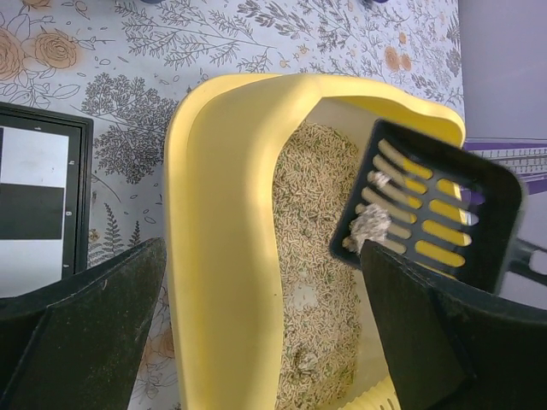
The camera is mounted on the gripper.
Seen from the wrist camera, the black slotted scoop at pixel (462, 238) is offset from the fingertips by five inches right.
The straight-line distance between the gripper tips and the handle is seven inches.
The forward distance from the fingertips along the gripper's axis to the black slotted scoop is two inches.
